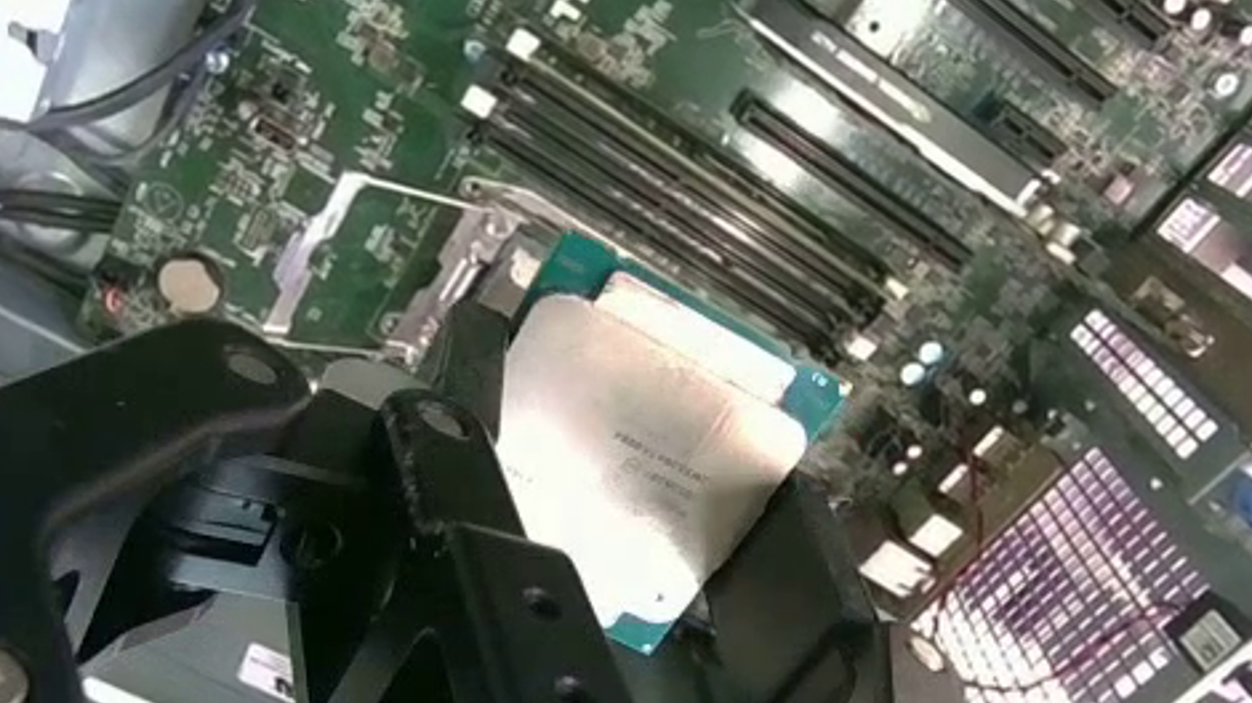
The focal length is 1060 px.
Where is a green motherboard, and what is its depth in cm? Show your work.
Pixel: (483, 22)
Edges: (182, 123), (1218, 136)
Apparent size = √((1218 - 182)² + (136 - 123)²) = 1036 px
Physical size ≈ 32.7 cm
Distance from the camera = focal length · physical size / apparent size = 1060 · 32.7 / 1036 = 33.5 cm
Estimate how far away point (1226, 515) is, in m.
0.27
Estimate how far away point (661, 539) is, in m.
0.15
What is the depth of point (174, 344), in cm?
10.2
